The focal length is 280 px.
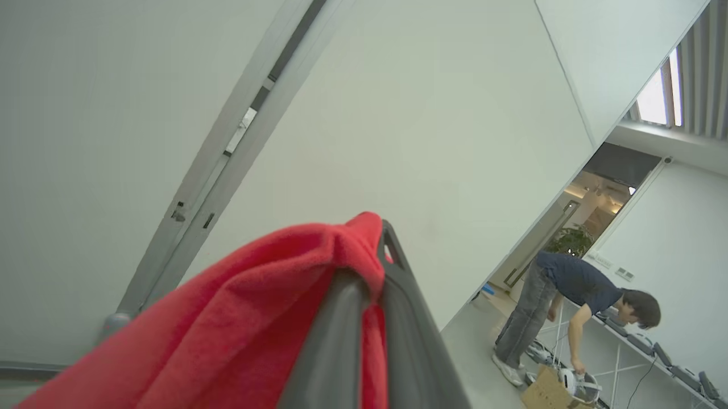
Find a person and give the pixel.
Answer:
(574,279)

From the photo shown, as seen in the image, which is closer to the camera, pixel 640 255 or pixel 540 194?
pixel 540 194

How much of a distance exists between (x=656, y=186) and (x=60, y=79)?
3937 mm

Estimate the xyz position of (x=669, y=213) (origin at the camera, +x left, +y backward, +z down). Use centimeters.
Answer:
(-283.7, -245.3, 8.3)

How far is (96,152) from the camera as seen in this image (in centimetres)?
40.5

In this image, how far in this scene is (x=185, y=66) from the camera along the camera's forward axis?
40.3cm

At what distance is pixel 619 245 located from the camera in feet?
8.766

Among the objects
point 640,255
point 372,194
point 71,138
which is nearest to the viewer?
point 71,138

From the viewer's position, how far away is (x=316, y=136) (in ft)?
1.764

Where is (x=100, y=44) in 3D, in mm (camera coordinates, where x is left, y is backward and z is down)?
(349, -349, -214)

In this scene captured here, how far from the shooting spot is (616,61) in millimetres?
780

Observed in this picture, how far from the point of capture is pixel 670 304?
225.8 centimetres

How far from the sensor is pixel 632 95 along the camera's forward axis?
0.902 m

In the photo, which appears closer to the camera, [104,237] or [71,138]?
[71,138]

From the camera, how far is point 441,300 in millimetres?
1025

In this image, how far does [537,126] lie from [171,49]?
858 mm

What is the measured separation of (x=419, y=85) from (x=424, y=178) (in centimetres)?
22.7

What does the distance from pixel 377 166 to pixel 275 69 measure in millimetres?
283
